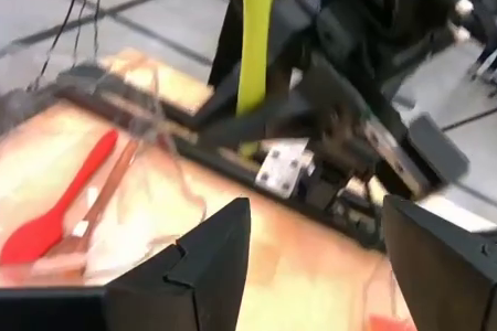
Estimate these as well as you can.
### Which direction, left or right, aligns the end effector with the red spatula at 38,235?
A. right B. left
B. left

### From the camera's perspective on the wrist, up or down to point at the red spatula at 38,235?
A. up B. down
B. down

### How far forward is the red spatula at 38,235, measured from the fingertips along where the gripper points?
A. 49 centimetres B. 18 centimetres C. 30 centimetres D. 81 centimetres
B. 18 centimetres

